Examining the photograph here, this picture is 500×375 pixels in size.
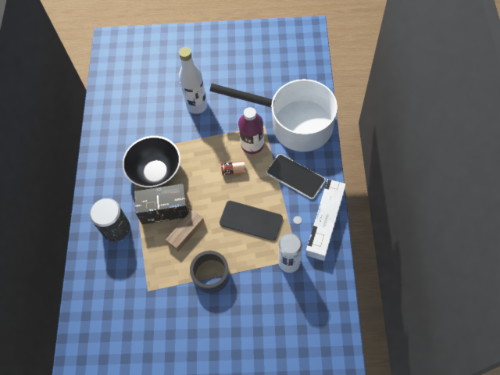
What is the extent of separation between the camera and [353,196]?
2.168 metres

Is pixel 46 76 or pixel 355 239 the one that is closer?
pixel 46 76

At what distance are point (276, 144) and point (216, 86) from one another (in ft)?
0.745

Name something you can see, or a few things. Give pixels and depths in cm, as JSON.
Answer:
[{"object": "bottle", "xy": [251, 131], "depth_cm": 143.4}, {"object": "block", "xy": [185, 230], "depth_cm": 141.2}]

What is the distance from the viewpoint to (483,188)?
1008 millimetres

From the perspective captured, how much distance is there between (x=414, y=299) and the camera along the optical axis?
1.530 metres

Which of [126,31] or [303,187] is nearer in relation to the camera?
[303,187]

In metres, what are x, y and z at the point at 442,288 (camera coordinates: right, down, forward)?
(0.431, 0.227, 1.274)

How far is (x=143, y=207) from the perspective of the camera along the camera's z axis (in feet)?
4.588

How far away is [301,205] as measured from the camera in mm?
1462

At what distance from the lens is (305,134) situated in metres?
1.448

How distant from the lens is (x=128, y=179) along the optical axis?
4.981ft

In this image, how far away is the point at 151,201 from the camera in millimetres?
1404

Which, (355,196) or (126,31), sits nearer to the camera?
(126,31)

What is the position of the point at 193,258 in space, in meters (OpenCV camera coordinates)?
(-0.135, 0.171, 1.360)

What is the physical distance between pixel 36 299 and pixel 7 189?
33.2 cm

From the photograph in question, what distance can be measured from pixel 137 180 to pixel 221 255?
0.321 meters

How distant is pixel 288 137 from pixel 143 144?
15.22 inches
